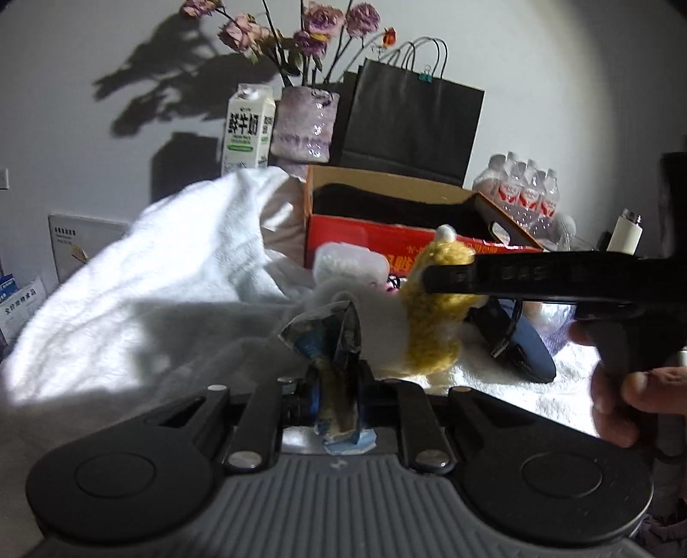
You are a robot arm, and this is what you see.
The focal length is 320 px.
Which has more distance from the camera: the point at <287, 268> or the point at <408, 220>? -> point at <408, 220>
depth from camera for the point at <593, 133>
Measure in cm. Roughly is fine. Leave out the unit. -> 58
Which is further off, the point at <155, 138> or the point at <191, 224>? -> point at <155, 138>
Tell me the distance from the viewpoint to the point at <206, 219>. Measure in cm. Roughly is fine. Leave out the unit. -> 35
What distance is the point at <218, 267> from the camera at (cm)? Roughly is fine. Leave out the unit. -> 33
